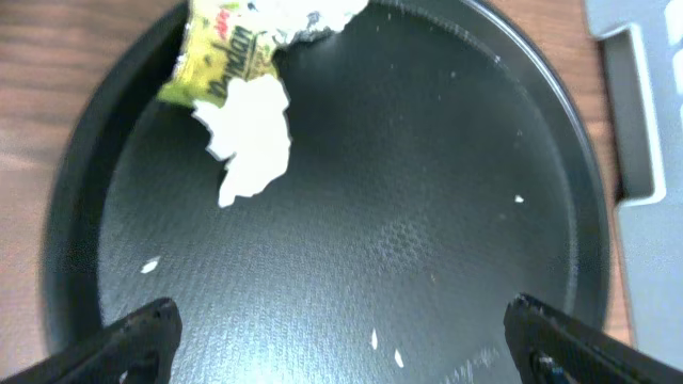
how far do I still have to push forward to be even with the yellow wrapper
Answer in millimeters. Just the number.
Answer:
117
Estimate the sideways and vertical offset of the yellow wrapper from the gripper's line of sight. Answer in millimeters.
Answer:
left 57 and up 61
